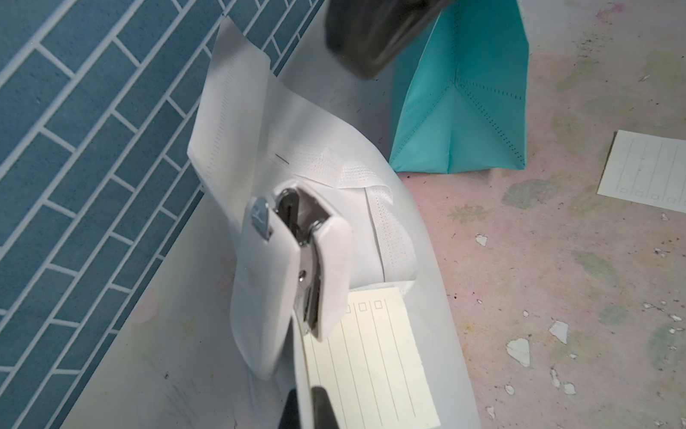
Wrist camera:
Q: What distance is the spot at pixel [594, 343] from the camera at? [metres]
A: Depth: 0.26 metres.
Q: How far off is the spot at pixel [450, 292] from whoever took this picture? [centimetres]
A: About 30 centimetres from the camera.
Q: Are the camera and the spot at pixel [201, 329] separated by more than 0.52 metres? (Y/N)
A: N
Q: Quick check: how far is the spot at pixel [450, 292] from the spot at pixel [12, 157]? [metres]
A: It comes to 0.47 metres.
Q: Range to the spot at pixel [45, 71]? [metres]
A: Somewhere near 0.27 metres.
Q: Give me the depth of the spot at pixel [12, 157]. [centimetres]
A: I'd say 26 centimetres.
